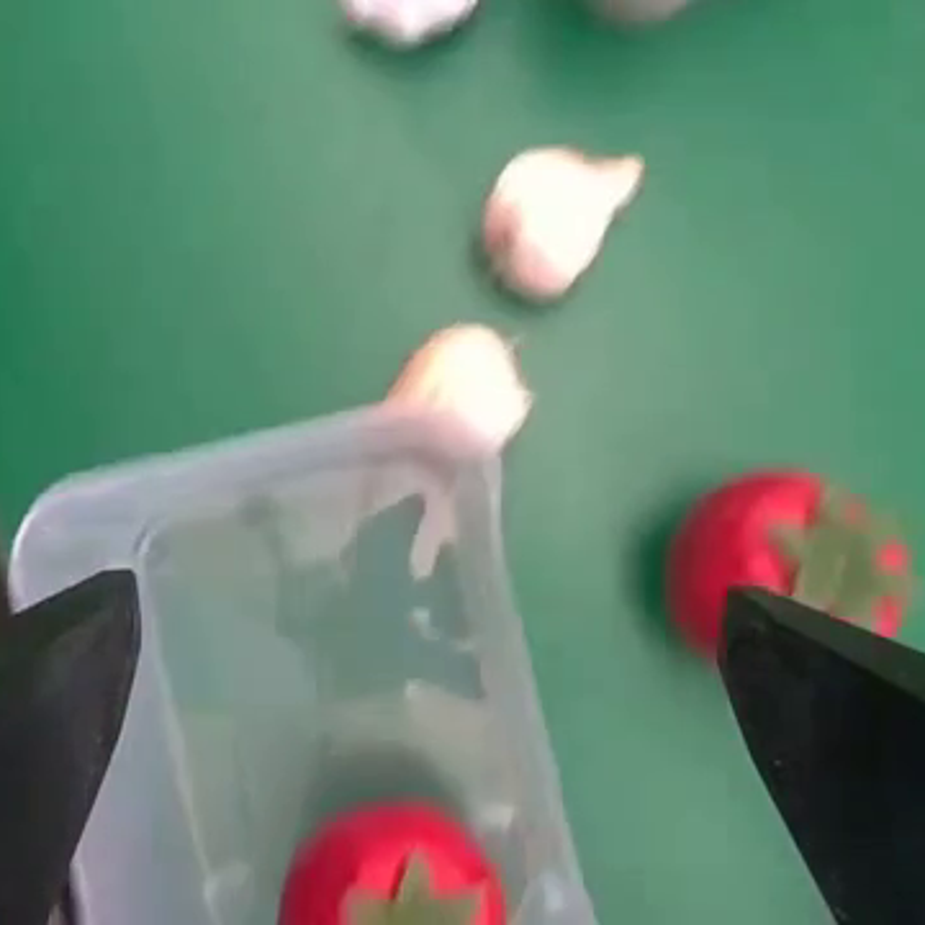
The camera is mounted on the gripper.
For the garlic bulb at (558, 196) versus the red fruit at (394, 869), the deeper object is the garlic bulb.
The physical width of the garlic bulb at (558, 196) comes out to 0.041 metres.
